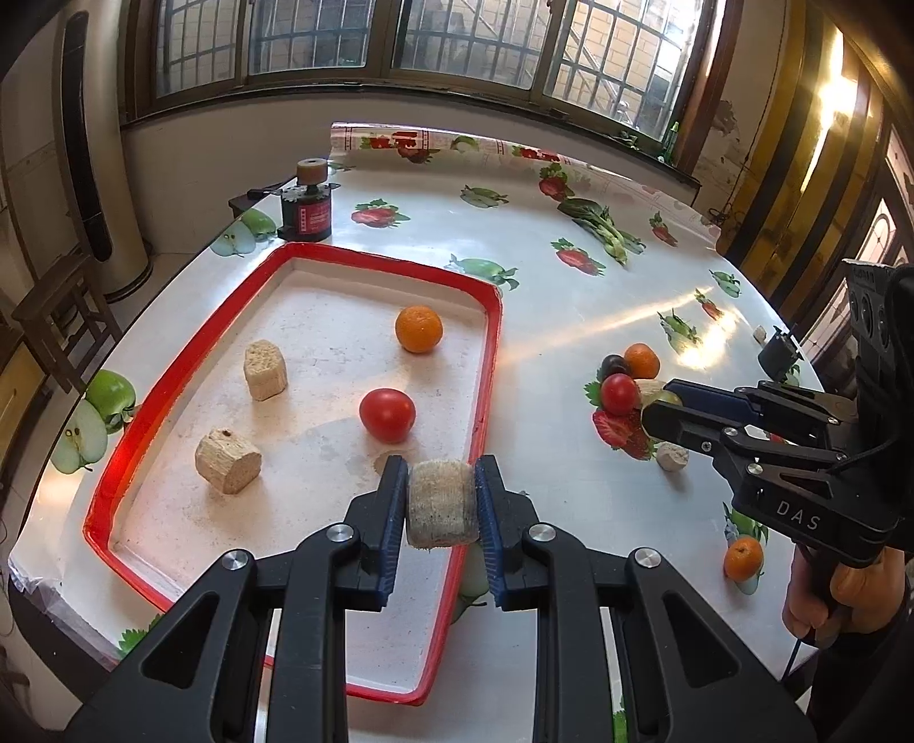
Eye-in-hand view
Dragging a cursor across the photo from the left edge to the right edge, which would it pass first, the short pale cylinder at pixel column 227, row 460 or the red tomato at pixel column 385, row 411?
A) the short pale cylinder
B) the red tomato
A) the short pale cylinder
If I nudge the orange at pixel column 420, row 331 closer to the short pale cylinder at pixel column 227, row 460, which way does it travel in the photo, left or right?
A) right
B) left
B) left
